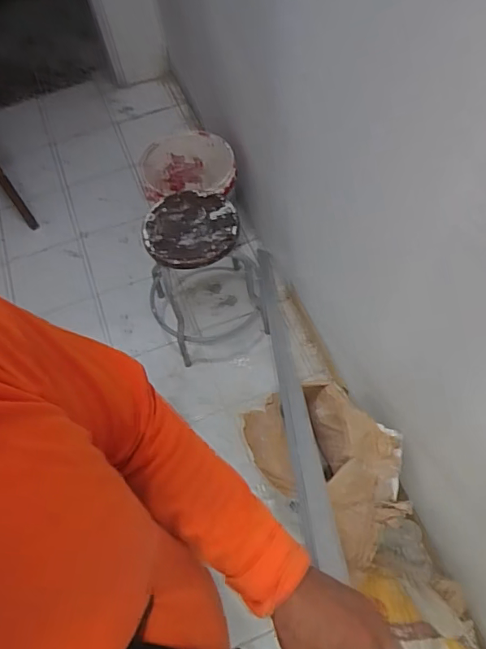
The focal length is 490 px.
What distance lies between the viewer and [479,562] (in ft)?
3.743

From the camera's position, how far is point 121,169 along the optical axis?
2.083 m

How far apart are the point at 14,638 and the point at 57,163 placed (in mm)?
2333

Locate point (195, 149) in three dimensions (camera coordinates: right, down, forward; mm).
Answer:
(-168, -618, 1713)

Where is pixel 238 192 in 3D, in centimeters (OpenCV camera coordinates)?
(-1.7, -49.2, 180.9)

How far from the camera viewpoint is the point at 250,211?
1778mm

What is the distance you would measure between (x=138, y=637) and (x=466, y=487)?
1062 millimetres

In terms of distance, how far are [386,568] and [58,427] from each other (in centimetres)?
111.5

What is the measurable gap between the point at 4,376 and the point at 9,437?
3.6 cm

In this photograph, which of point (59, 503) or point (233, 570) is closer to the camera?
point (59, 503)

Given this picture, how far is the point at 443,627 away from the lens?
1.042 meters

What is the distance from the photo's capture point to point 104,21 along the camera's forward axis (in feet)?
7.834

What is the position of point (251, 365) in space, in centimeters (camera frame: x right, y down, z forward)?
(2.9, 13.8, 163.8)

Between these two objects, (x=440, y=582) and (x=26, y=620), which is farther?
(x=440, y=582)

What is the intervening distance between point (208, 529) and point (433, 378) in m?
0.925

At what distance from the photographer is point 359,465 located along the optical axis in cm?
108.2

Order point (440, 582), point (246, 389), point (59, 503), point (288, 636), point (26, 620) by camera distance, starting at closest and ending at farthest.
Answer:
point (26, 620), point (59, 503), point (288, 636), point (440, 582), point (246, 389)

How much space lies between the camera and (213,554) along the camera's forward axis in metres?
0.437

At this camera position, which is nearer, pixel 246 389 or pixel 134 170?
pixel 246 389

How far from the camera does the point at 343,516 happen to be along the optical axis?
1081 millimetres

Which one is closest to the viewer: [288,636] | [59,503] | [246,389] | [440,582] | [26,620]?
[26,620]

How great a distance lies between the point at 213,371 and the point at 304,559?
1.214 m

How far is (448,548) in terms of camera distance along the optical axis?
3.895 ft
